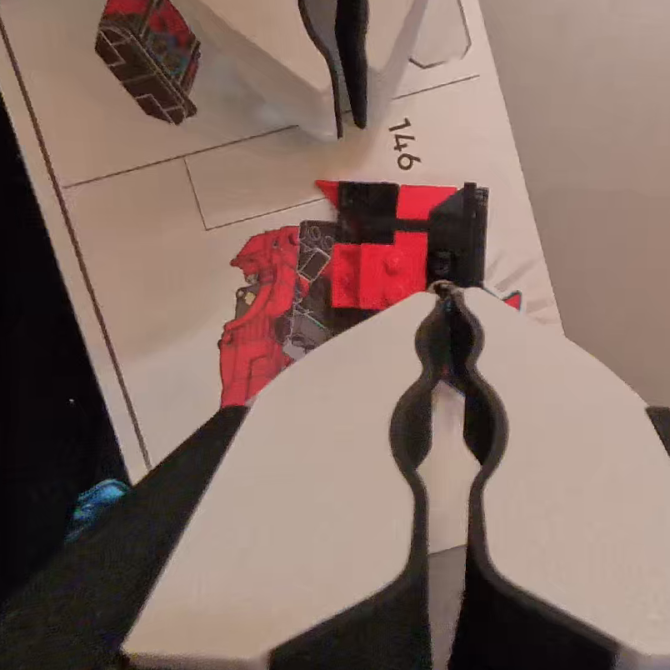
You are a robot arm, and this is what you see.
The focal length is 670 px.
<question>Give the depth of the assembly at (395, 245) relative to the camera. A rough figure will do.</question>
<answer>It's 16 cm away.</answer>
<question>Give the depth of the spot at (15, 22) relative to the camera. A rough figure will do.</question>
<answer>It's 19 cm away.</answer>
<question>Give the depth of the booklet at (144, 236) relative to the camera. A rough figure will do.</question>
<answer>It's 19 cm away.</answer>
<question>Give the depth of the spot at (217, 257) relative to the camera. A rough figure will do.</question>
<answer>It's 19 cm away.</answer>
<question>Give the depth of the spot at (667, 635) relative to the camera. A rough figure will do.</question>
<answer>It's 6 cm away.</answer>
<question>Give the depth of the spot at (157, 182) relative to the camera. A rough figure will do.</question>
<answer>It's 19 cm away.</answer>
